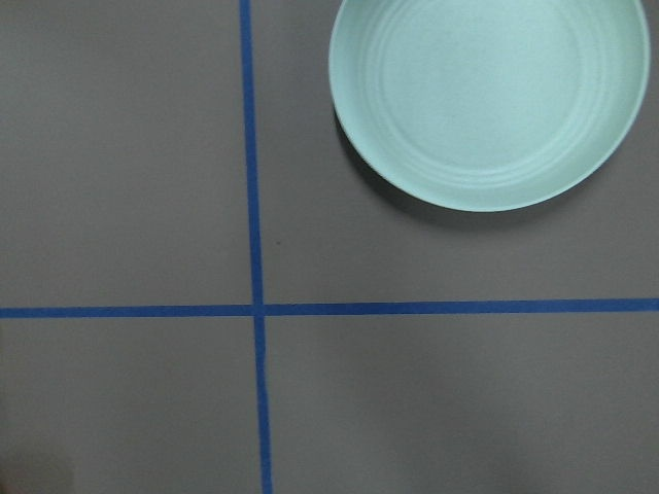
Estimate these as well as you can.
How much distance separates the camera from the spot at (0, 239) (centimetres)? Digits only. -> 46
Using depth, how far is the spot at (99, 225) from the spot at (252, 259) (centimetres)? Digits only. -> 15
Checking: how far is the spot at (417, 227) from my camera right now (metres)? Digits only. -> 0.39
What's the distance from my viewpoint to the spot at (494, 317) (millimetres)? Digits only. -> 381
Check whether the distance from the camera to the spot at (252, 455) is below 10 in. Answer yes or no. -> no
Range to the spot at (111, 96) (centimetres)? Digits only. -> 43
